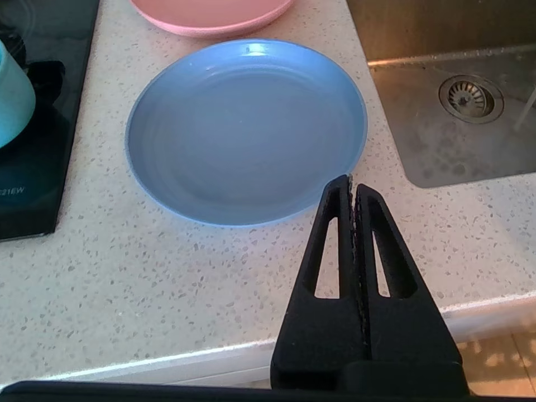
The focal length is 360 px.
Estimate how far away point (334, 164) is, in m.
0.30
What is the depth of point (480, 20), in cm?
63.3
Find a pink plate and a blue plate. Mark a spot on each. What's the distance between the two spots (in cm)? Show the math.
Pink plate: at (215, 25), depth ≈ 38.3 cm
Blue plate: at (247, 124), depth ≈ 32.3 cm
Difference in the image plane ≈ 12.7 cm
Depth difference = 38.3 − 32.3 = 6.0 cm
Total distance = √(difference in the image plane² + depth difference²) = √(12.7² + 6.0²) = 14.0 cm
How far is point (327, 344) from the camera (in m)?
0.07
